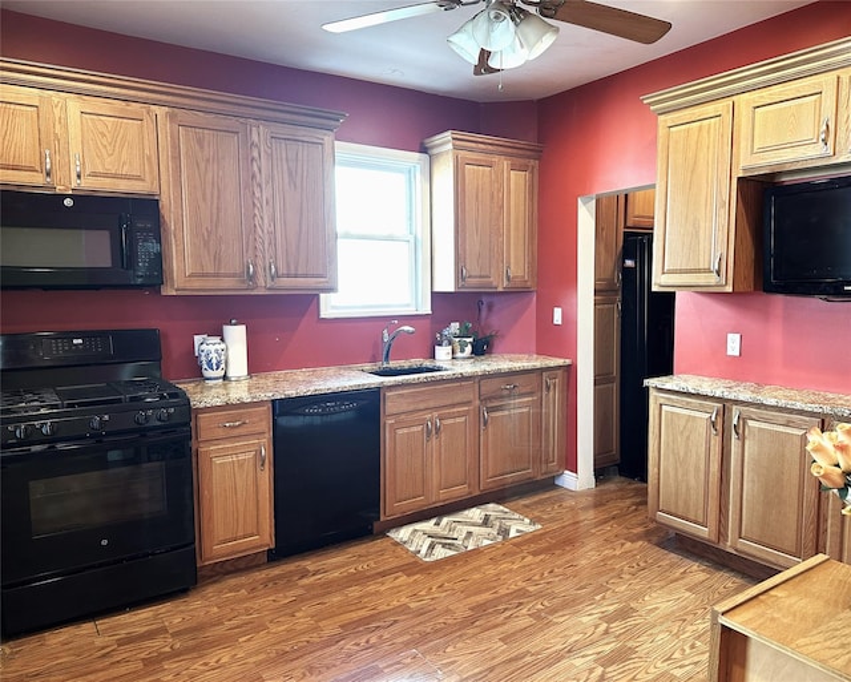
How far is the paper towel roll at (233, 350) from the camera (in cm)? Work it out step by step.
Edge pixels: (233, 319), (237, 380)
Actual size: about 33.9 cm
Size in the image = sqrt((237 - 233)^2 + (380 - 319)^2) = 61 px
Focal length: about 610 px
Distance = focal length * actual size / size in the image = 610 * 33.9 / 61 = 339.0 cm
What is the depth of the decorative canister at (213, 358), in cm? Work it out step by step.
Edge pixels: (210, 335), (210, 380)
Actual size: about 24.6 cm
Size in the image = 380 - 335 = 45 px
Distance = focal length * actual size / size in the image = 610 * 24.6 / 45 = 333.5 cm
